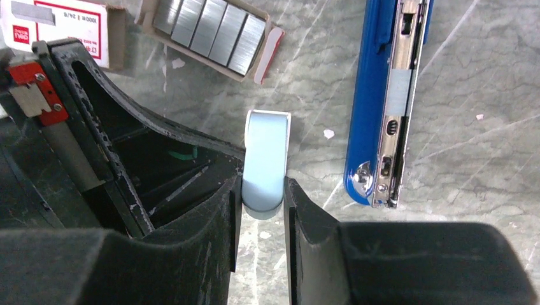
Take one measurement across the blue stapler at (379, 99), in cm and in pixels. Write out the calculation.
Real size ~ 3.5 cm
Opposite edges: (355, 95), (412, 105)
Apparent size = sqrt((412 - 355)**2 + (105 - 95)**2) = 58 px
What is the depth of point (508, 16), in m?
0.161
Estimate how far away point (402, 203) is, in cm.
20.2
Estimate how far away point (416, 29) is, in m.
0.144
